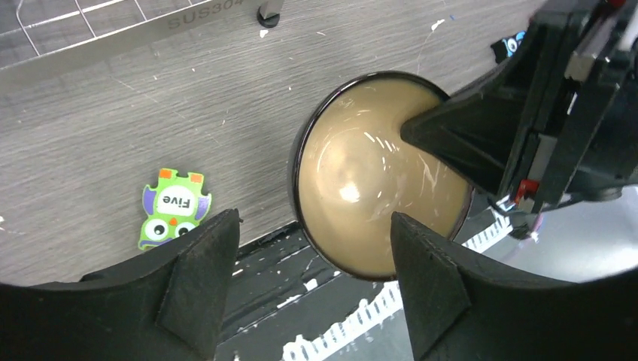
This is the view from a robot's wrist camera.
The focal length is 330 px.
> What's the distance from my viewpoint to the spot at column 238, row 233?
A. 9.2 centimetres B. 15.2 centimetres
B. 15.2 centimetres
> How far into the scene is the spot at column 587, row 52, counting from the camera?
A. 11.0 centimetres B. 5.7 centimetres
A. 11.0 centimetres
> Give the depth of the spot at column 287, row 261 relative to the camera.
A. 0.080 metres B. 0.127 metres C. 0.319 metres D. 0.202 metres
C. 0.319 metres
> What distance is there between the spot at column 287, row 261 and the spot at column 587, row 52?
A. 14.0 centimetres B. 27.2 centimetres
B. 27.2 centimetres
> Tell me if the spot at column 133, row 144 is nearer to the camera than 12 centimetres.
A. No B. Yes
A. No
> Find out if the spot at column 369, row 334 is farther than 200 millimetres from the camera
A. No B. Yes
B. Yes
